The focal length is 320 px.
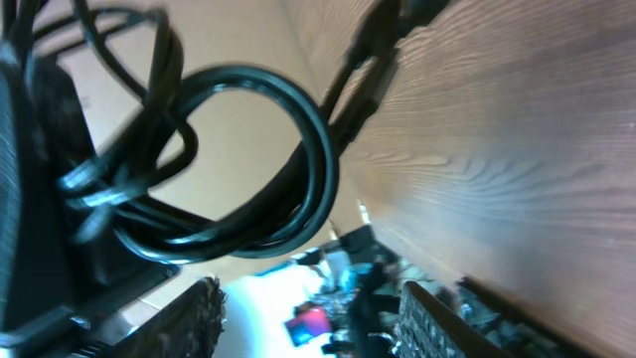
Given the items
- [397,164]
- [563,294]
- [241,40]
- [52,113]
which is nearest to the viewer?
[52,113]

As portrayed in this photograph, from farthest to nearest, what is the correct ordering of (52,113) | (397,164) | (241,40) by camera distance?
(241,40) → (397,164) → (52,113)

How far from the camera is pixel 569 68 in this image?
230mm

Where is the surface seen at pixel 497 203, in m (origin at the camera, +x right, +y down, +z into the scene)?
(0.205, 0.030, 0.361)

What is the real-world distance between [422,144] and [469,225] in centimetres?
12.6

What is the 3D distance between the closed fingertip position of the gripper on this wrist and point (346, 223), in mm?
797

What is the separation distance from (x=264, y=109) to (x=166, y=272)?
28.04 inches

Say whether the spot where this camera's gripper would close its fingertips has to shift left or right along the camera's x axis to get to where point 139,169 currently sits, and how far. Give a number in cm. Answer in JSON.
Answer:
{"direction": "left", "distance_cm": 5.7}

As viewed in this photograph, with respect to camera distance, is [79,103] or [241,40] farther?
[241,40]

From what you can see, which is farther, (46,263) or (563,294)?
(563,294)

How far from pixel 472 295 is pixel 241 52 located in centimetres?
71.2

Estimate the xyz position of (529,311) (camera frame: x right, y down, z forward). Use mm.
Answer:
(258, 163, 386)

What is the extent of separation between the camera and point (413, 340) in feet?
0.269

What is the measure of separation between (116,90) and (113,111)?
0.159 feet

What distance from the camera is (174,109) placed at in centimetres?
10.4

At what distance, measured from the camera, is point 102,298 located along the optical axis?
0.119 meters

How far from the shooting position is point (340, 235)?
884 millimetres

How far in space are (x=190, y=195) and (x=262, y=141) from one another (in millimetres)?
222

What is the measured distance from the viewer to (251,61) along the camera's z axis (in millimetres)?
802

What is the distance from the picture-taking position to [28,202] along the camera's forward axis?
0.297 feet

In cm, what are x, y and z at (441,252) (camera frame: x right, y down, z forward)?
(21.4, 12.7, 54.4)

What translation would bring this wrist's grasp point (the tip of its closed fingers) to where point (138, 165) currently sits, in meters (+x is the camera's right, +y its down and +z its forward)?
(-0.057, -0.039, 0.009)

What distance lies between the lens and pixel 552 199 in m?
0.290

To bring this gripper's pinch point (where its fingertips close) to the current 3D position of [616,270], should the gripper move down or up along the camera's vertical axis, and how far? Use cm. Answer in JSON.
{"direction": "down", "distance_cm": 4.1}

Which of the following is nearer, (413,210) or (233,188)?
(413,210)

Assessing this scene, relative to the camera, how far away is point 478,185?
0.381m
